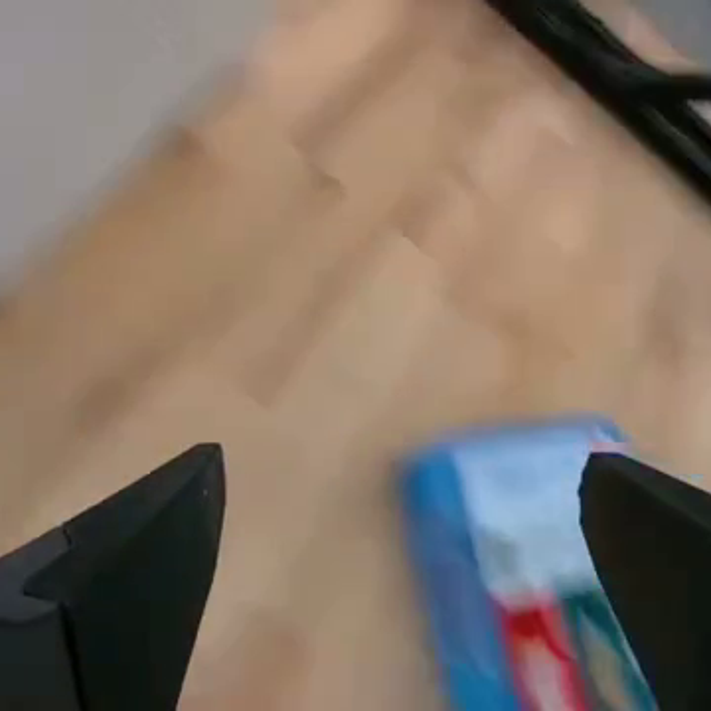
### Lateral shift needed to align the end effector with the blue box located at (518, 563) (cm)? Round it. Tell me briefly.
7cm right.

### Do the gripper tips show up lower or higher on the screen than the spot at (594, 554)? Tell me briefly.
The gripper tips are higher in the camera image.

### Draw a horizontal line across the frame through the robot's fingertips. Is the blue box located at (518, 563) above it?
No.

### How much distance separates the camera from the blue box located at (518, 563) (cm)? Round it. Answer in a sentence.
I'd say 30cm.

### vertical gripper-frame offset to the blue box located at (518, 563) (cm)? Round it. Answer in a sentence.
The blue box located at (518, 563) is 13cm down.

